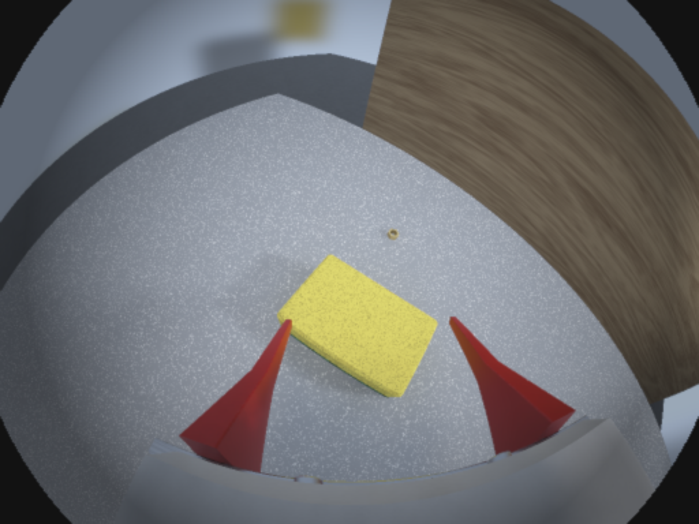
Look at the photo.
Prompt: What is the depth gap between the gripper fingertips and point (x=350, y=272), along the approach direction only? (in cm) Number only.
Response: 6.0

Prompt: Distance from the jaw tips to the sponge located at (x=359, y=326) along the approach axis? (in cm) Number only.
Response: 3.0

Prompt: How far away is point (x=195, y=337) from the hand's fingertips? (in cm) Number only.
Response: 13.5

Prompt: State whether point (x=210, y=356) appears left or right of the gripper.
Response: left

